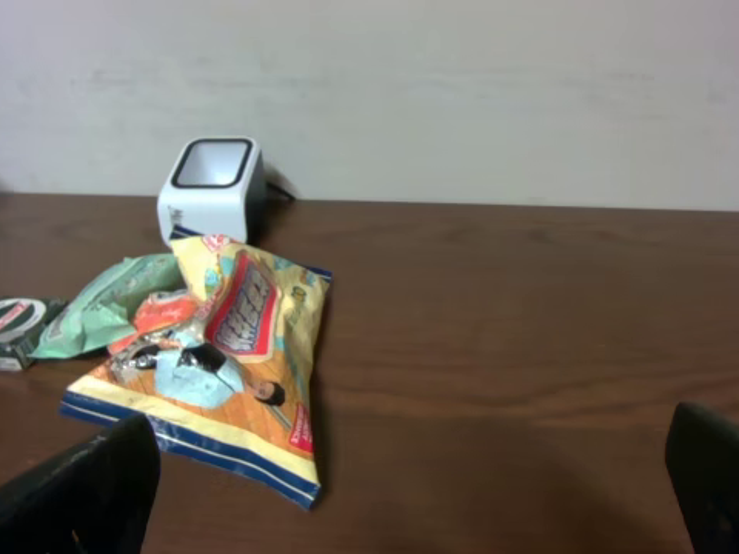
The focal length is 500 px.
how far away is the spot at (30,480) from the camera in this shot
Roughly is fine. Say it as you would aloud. Seven centimetres
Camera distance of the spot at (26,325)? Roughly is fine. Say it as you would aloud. Thirty-nine centimetres
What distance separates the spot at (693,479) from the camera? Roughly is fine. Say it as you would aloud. Eight centimetres
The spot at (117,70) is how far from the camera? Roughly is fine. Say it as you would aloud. Fifty-nine centimetres
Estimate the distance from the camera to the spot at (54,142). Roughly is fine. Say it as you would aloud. Sixty-five centimetres
